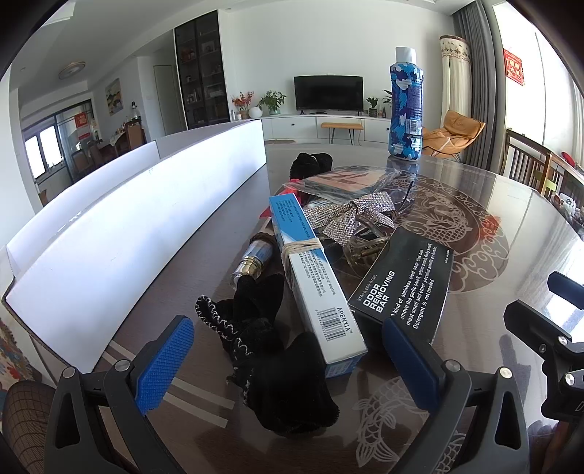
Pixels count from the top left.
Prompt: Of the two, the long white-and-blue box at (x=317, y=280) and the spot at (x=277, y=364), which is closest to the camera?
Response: the spot at (x=277, y=364)

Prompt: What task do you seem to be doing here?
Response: Possibly sorting tabletop clutter into a bin

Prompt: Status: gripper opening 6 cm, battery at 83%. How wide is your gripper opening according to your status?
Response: 6 cm

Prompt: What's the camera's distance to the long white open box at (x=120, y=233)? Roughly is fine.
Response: around 15 cm

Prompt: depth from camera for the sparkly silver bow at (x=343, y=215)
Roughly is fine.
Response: around 17 cm

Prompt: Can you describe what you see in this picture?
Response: A cluster of mixed items, including boxes, a sparkly silver bow and some black fabric-like things, sits on a dark shiny table beside a long white open container, with a living area behind and blue-tipped gripper fingers in the foreground.

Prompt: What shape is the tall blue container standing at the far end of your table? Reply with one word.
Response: Cylindrical

